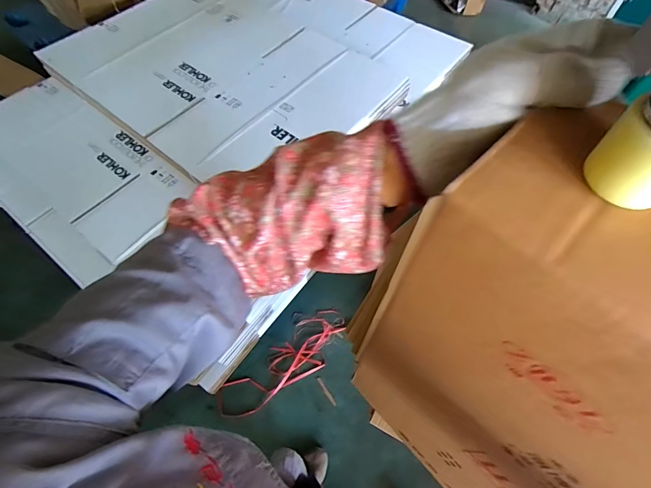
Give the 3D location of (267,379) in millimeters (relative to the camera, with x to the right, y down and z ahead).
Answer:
(-217, 508, 1293)

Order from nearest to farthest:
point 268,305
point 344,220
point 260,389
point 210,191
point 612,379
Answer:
point 612,379 → point 344,220 → point 210,191 → point 268,305 → point 260,389

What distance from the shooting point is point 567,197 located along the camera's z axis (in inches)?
6.25

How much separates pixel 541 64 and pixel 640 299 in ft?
0.401

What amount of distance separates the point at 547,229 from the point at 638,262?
1.45 inches

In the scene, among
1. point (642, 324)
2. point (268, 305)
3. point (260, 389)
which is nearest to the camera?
point (642, 324)

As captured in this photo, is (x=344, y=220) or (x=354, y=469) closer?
(x=344, y=220)

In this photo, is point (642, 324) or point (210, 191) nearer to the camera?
point (642, 324)

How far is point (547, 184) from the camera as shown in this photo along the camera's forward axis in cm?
16.1

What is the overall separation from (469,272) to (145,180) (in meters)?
1.202

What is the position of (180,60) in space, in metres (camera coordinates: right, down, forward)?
(-0.554, -0.701, 1.315)

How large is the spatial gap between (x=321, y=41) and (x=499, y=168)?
1298mm

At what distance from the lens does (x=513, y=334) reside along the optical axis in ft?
0.644

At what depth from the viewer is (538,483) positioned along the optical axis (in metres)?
0.289

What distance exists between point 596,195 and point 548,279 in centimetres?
4.8

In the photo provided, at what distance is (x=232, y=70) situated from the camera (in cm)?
121.3

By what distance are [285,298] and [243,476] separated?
3.190ft

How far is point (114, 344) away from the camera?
193 millimetres

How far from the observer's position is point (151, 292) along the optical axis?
0.216 meters

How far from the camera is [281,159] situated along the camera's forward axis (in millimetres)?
248

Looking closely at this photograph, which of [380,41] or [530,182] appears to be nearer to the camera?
[530,182]

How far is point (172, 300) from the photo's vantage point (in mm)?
218

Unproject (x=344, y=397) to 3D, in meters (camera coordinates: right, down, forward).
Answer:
(0.068, 0.553, 1.241)
